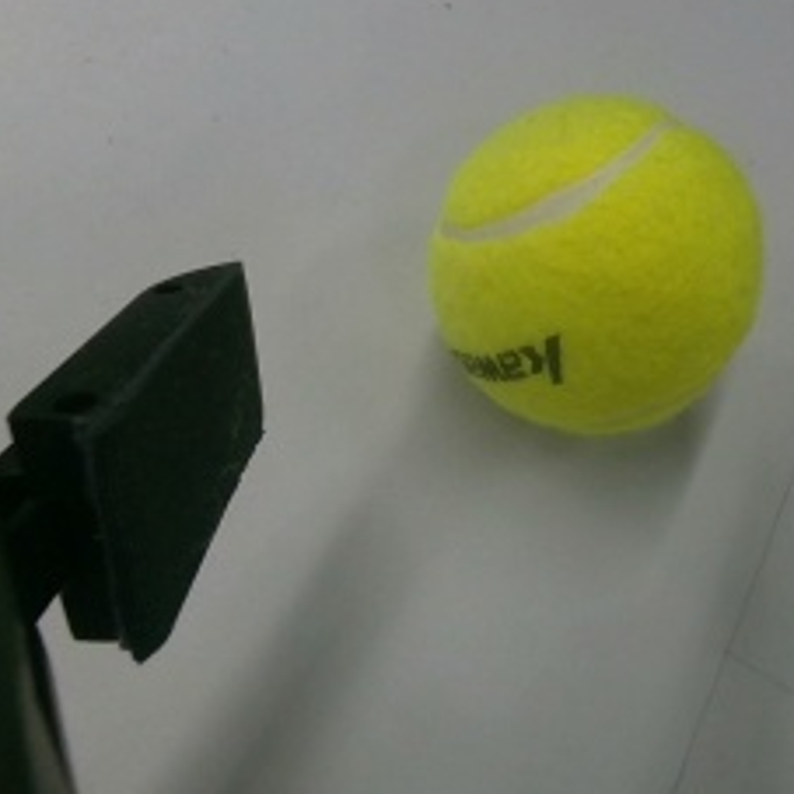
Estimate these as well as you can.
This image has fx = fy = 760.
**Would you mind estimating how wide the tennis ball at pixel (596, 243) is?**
0.061m wide.

